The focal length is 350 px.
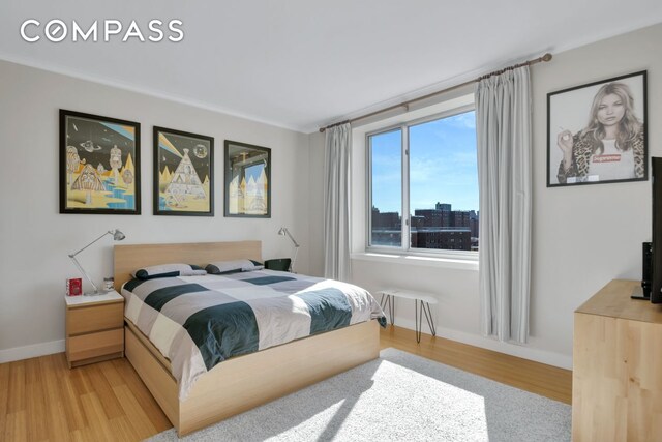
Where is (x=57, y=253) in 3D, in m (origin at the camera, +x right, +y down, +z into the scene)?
(-2.48, 0.29, 3.15)

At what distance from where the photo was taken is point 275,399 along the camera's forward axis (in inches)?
89.5

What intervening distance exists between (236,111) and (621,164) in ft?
12.7

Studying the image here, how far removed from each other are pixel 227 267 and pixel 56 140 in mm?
1948

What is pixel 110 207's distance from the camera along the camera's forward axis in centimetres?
341

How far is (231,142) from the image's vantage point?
434cm

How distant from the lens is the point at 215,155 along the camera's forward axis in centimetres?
421

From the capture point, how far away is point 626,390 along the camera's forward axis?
145 centimetres

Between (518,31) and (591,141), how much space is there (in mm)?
999

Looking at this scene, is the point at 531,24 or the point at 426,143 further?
the point at 426,143

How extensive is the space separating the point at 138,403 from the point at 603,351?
261 centimetres

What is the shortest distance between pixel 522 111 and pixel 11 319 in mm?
4688

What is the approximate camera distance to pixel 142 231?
363 centimetres

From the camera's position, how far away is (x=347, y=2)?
7.34 ft

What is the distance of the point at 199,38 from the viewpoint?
267cm

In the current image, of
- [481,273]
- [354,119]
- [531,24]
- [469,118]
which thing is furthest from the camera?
[354,119]

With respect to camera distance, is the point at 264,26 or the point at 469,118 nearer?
the point at 264,26

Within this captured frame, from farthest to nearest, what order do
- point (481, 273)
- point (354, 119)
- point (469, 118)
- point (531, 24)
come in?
point (354, 119), point (469, 118), point (481, 273), point (531, 24)

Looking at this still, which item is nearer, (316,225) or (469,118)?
(469,118)

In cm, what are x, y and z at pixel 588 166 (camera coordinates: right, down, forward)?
(198, -42, 268)

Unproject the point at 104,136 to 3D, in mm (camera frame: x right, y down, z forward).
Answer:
(-2203, -827, 3383)

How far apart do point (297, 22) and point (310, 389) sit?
2.58 metres

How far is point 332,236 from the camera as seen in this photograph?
4.64 metres
